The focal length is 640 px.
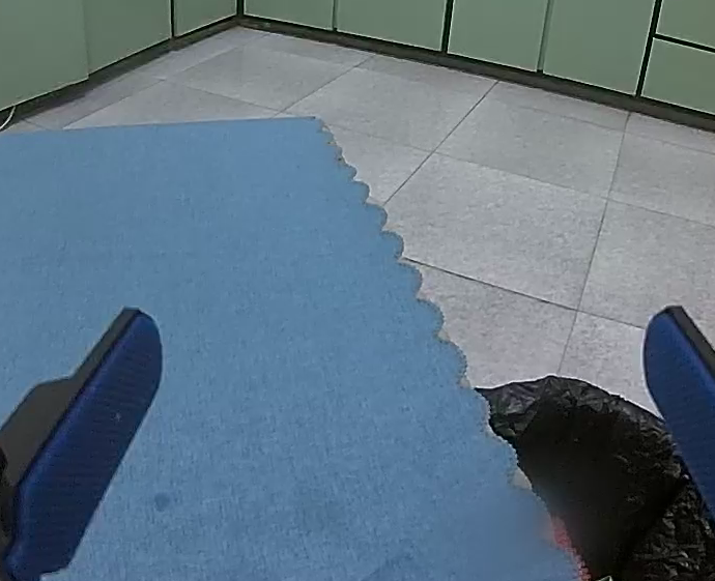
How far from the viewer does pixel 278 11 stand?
2451 mm

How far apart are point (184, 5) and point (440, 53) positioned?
101.2 cm

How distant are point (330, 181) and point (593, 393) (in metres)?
0.345

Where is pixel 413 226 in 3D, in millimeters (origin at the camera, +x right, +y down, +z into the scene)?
(126, -143, 1417)

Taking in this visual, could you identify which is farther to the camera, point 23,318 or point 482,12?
point 482,12

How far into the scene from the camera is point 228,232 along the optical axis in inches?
18.18

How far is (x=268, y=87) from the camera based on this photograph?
6.644ft

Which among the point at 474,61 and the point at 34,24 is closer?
the point at 34,24

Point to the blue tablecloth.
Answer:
(69, 350)

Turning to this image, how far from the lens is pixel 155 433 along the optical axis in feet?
1.045

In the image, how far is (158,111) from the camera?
72.54 inches

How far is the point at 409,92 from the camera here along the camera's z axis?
2.050m

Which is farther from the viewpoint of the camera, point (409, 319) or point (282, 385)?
point (409, 319)

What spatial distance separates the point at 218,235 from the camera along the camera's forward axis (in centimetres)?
45.9

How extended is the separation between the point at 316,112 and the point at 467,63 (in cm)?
69.4

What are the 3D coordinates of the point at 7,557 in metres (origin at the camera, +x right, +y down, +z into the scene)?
(-0.044, 0.037, 0.068)

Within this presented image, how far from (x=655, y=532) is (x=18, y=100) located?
1924 millimetres

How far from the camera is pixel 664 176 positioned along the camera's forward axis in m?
1.654
